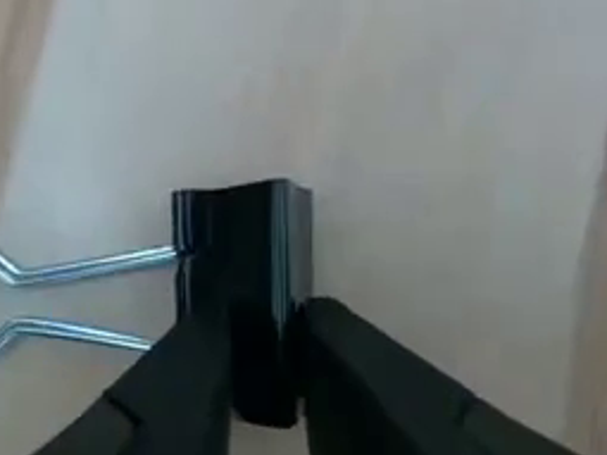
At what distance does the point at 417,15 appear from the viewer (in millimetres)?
113

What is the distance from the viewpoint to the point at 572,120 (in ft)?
0.369

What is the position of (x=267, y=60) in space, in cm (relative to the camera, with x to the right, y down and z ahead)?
(-0.5, -2.4, 11.2)

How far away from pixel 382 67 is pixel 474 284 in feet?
0.109

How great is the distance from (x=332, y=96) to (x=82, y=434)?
63 millimetres

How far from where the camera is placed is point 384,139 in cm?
11.2

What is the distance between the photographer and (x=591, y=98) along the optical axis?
0.113 meters

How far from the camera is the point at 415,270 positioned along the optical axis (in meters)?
0.111

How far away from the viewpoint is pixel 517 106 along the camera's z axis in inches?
4.42

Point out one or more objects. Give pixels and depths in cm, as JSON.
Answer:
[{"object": "black binder clip", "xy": [239, 284], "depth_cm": 10.3}]

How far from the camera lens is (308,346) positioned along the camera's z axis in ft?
0.331

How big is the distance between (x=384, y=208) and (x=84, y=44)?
5.0cm

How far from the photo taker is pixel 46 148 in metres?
0.111

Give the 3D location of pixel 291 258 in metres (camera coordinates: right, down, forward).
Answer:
(-0.002, 0.004, 0.103)

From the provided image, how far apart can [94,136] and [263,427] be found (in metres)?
0.049
